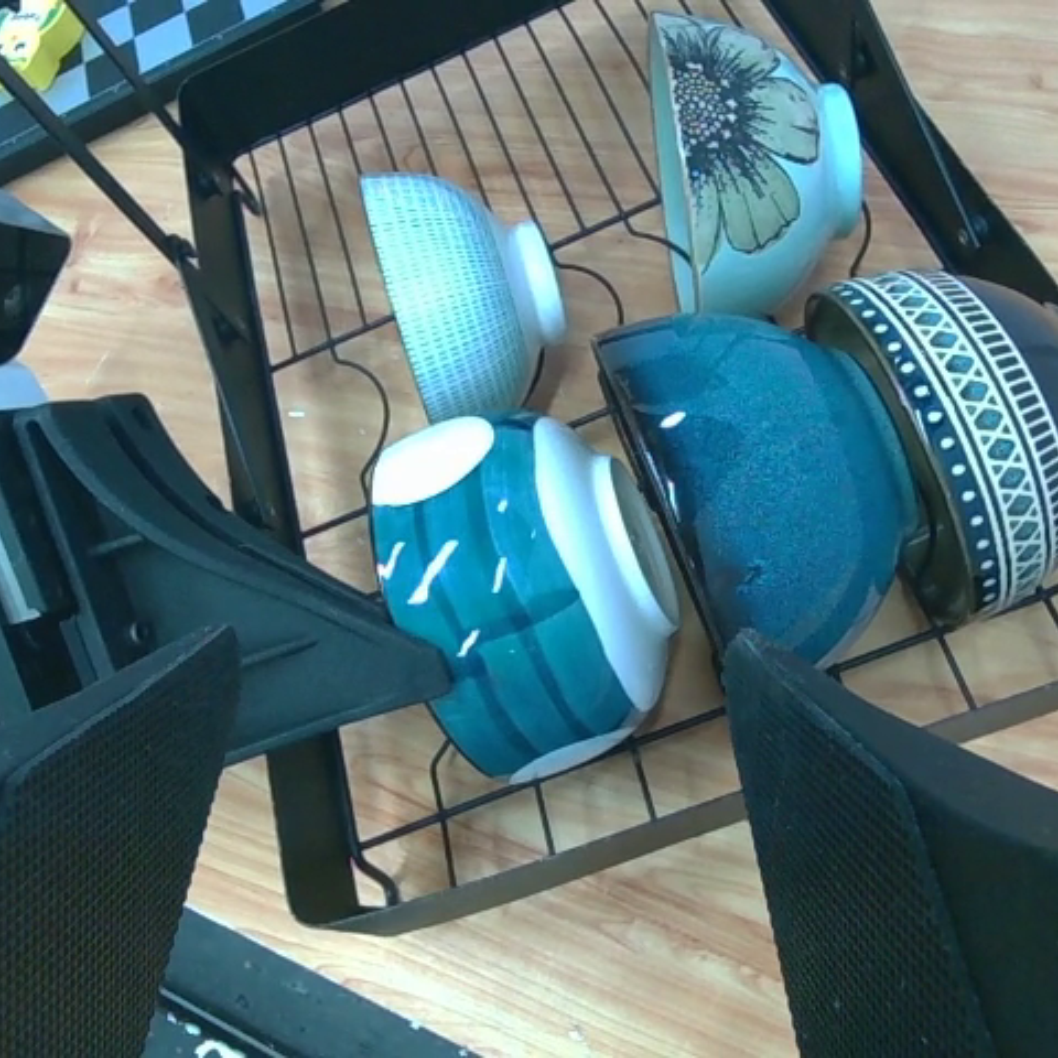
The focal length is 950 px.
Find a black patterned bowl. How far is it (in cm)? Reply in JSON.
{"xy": [981, 362], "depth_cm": 24.2}
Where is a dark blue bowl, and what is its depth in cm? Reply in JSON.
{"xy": [754, 424], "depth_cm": 24.6}
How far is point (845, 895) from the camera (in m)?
0.096
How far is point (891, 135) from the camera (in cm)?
35.4
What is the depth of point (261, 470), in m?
0.378
